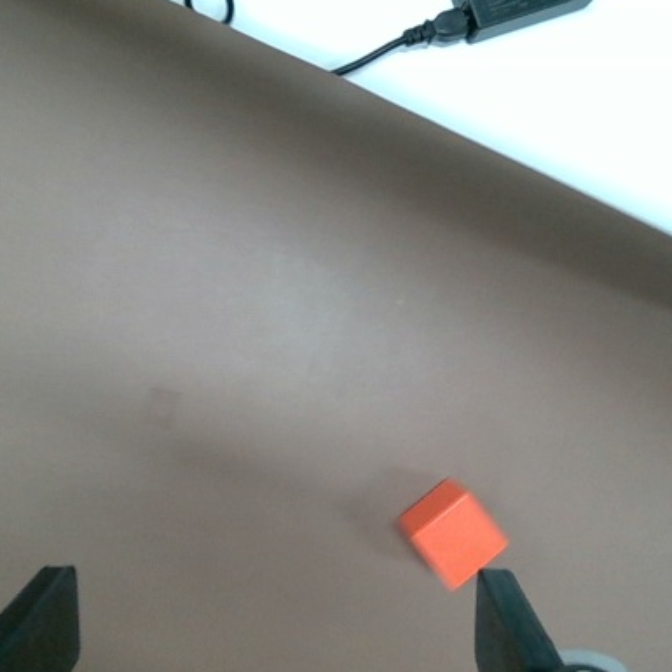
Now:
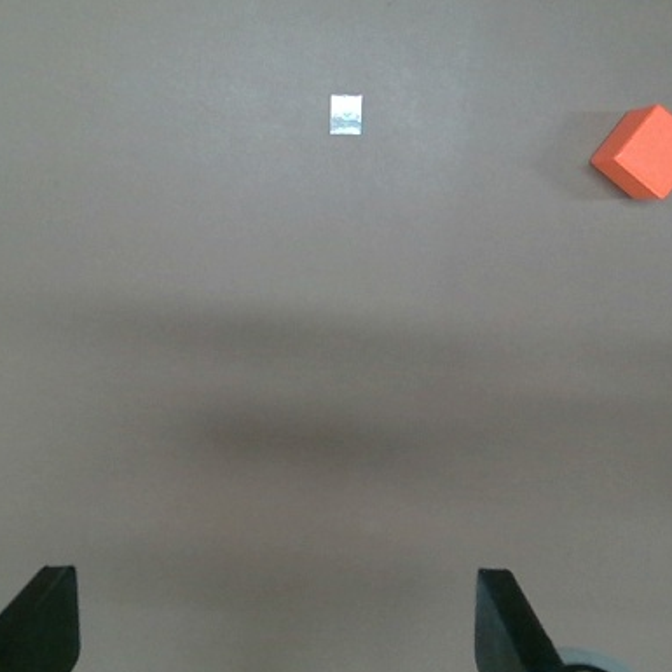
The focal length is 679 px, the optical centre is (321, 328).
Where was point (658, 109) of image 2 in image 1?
[468, 495]
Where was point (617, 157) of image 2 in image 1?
[420, 533]
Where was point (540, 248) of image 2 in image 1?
[331, 594]
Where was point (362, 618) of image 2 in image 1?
out of view
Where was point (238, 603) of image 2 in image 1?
out of view
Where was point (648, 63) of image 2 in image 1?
[475, 436]
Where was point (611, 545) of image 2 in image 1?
out of view
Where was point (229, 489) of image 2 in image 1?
out of view
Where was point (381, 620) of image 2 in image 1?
out of view
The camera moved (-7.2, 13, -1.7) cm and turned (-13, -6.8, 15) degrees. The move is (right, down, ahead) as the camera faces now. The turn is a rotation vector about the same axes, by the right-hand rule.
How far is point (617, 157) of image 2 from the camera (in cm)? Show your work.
Match in image 1: (420, 533)
Lens distortion: small
With the camera's turn undone = (420, 533) rotated by (13, 6.8, -15) degrees = (528, 336)
Parallax in y = 336 - 157 = 179 px
Pixels from centre = 336 - 328 = 8 px
Depth = (focal length · move down - pixels from centre · move ahead) / parallax = (679 · 13 - 8 · (-1.7)) / 179 = (8827 - (-13.6)) / 179 = 8840.6 / 179 = 49.4 cm
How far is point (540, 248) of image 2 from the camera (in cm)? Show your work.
Match in image 1: (331, 594)
Lens distortion: small
With the camera's turn undone = (331, 594) rotated by (13, 6.8, -15) degrees = (455, 411)
Parallax in y = 411 - 248 = 163 px
Pixels from centre = 411 - 328 = 83 px
Depth = (focal length · move down - pixels from centre · move ahead) / parallax = (679 · 13 - 83 · (-1.7)) / 163 = (8827 - (-141.1)) / 163 = 8968.1 / 163 = 55.0 cm
